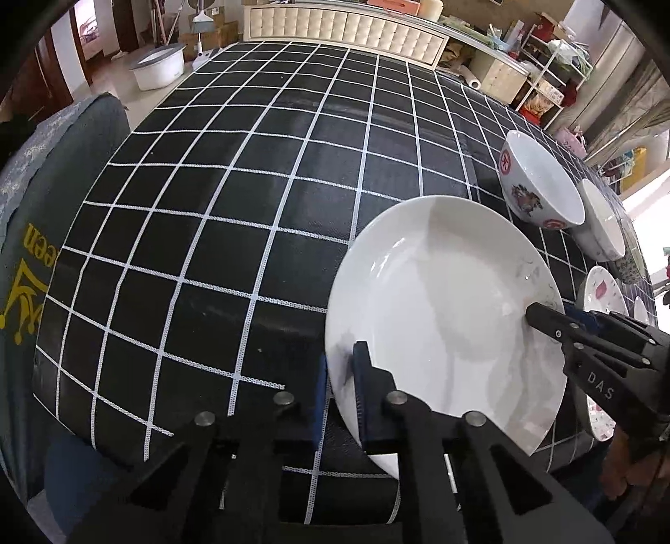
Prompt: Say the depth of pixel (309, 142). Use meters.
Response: 0.193 m

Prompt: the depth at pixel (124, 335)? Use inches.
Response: 4.6 in

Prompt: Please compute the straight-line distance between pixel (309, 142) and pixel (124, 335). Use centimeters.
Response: 20.3 cm

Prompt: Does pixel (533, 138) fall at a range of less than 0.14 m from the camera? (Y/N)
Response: N

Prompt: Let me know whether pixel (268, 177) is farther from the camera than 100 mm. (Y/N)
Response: Y

